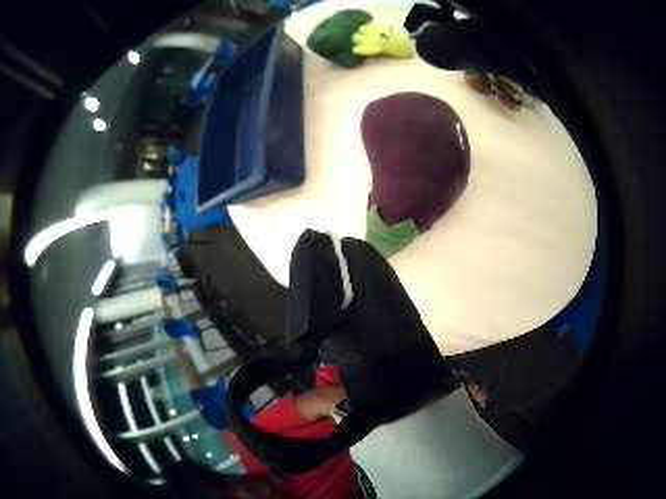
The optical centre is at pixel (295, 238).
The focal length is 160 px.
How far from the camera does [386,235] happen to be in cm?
15.7

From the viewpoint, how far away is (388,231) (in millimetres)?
152

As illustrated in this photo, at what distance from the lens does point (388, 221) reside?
15.0 cm

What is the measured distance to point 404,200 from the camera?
12.9 cm

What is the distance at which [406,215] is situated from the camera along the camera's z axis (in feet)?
0.443

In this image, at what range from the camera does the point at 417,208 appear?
0.126 metres
